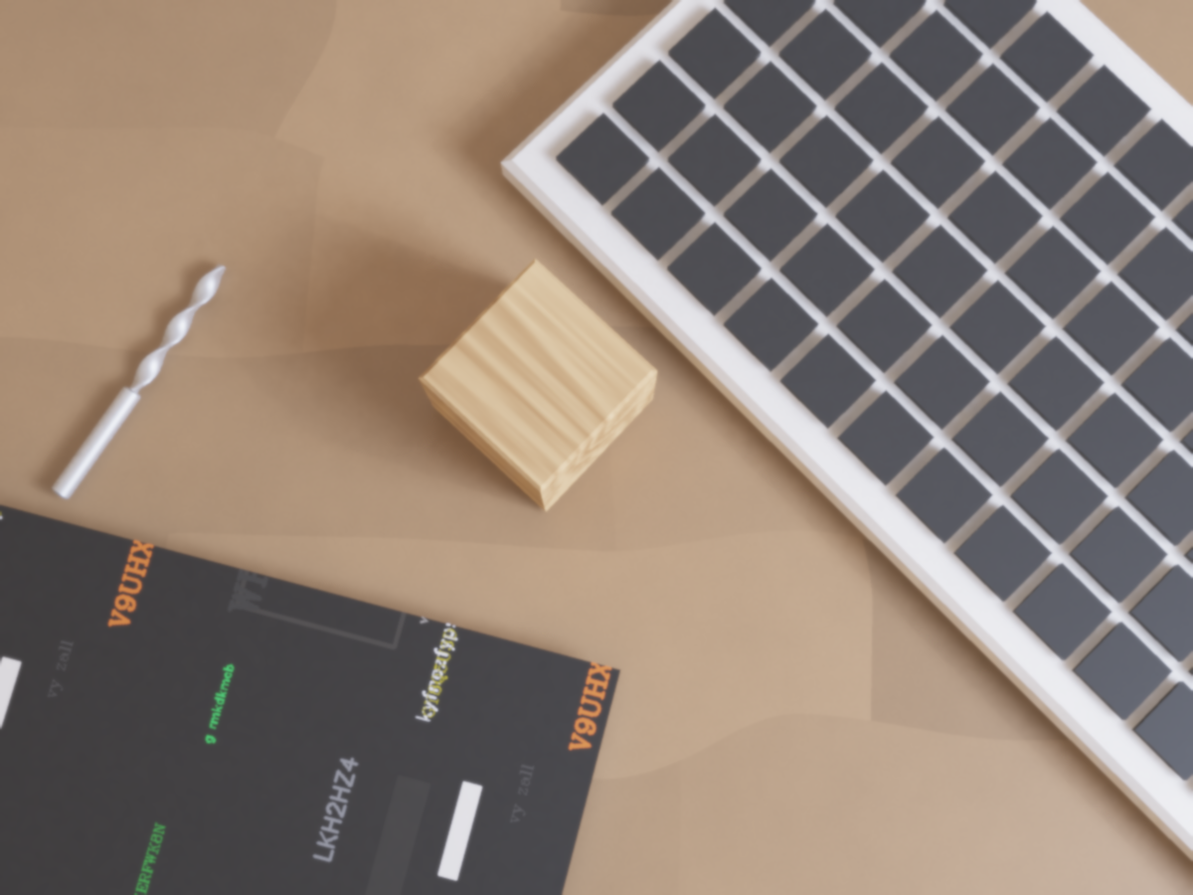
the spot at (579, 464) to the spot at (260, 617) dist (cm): 8
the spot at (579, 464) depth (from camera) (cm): 42
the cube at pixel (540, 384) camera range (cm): 41
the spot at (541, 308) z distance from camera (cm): 41
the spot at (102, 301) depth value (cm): 45
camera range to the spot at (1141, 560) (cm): 42
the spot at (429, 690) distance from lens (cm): 42
